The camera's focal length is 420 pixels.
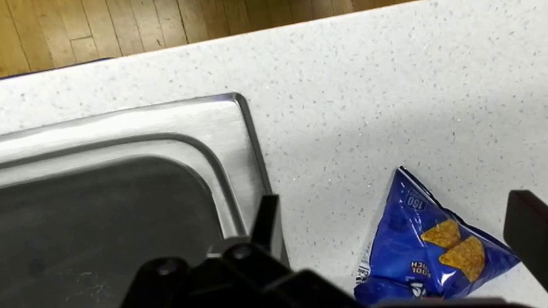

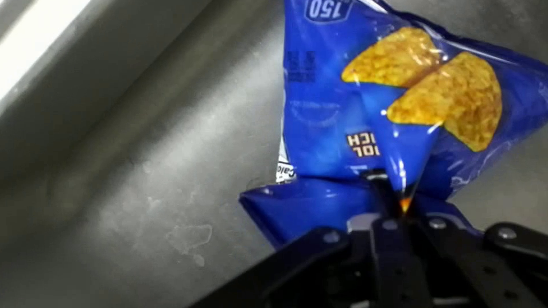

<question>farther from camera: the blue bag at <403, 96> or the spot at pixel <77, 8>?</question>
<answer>spot at pixel <77, 8></answer>
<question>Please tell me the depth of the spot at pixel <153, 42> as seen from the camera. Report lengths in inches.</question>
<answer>10.0</answer>
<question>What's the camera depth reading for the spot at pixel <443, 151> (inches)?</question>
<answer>5.3</answer>
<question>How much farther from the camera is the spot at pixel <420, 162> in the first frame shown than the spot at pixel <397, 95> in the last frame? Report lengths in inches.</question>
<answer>8.8</answer>
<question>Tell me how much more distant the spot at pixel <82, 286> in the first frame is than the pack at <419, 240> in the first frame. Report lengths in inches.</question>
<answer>7.7</answer>
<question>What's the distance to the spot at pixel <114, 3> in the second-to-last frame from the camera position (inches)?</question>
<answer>45.5</answer>
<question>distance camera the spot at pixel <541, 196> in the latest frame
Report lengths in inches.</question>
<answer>11.6</answer>
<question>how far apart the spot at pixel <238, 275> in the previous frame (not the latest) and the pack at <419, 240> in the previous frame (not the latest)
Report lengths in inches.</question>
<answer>9.8</answer>
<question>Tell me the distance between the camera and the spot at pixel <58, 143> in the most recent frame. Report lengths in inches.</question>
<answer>10.8</answer>
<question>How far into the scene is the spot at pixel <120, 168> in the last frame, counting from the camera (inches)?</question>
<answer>12.7</answer>
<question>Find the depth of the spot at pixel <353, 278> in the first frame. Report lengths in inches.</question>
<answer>15.0</answer>
